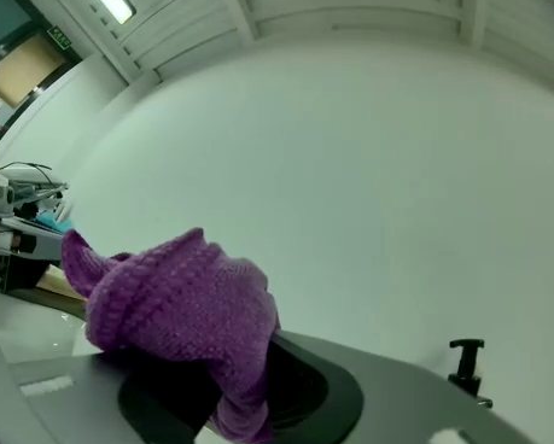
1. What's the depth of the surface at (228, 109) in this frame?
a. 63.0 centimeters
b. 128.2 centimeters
a. 63.0 centimeters
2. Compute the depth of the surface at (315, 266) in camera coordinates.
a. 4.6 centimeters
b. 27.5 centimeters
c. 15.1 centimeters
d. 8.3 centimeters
b. 27.5 centimeters
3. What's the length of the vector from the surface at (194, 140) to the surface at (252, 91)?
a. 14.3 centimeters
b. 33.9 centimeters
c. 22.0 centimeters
b. 33.9 centimeters
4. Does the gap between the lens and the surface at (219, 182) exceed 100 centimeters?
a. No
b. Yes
a. No
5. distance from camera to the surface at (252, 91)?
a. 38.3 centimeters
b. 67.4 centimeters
b. 67.4 centimeters
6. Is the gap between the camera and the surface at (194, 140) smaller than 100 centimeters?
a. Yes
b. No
a. Yes
